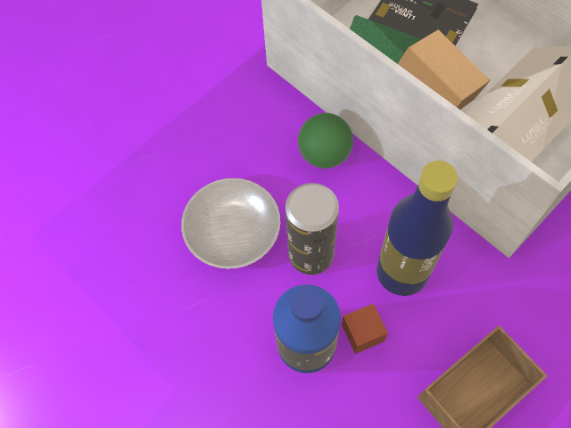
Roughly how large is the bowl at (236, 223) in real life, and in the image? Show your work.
True size ≈ 11.4 cm
Endpoints: (181, 223), (279, 223)
Size in the image = 279 − 181 = 98 px
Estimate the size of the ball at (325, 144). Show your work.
True size ≈ 6.4 cm
Endpoints: (325, 113), (325, 168)
Size in the image = 168 − 113 = 55 px
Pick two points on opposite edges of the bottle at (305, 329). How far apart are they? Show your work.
True size ≈ 6.1 cm
Endpoints: (274, 329), (338, 329)
Size in the image = 338 − 274 = 64 px
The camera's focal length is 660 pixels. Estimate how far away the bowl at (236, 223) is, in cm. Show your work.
Depth = focal length × true size ÷ size in the image = 660 × 11.4 ÷ 98 = 76.8 cm
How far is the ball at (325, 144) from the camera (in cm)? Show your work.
Depth = focal length × true size ÷ size in the image = 660 × 6.4 ÷ 55 = 76.8 cm
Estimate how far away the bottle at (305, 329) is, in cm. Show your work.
Depth = focal length × true size ÷ size in the image = 660 × 6.1 ÷ 64 = 62.9 cm
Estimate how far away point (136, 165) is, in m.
0.828
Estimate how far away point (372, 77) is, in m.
0.712
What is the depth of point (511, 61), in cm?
87.5
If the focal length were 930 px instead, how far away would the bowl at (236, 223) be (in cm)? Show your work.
Depth = focal length × true size ÷ size in the image = 930 × 11.4 ÷ 98 = 108.2 cm
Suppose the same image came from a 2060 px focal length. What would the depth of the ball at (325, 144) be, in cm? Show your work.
Depth = focal length × true size ÷ size in the image = 2060 × 6.4 ÷ 55 = 239.7 cm
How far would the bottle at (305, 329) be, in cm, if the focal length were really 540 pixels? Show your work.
Depth = focal length × true size ÷ size in the image = 540 × 6.1 ÷ 64 = 51.5 cm
